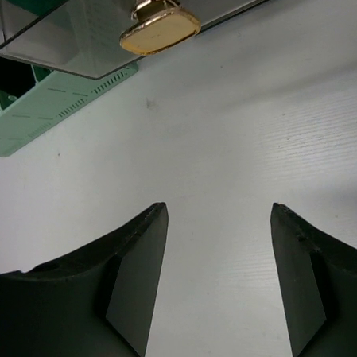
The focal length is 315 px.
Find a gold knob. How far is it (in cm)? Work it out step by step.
Pixel: (161, 26)
Edge pixels: (119, 40), (183, 8)
Apparent size = sqrt((183 - 119)^2 + (40 - 8)^2) = 72 px
Actual size ≈ 3.4 cm
Distance = focal length * actual size / apparent size = 315 * 3.4 / 72 = 14.9 cm
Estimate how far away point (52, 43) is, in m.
0.159
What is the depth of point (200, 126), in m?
0.371
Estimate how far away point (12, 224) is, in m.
0.554
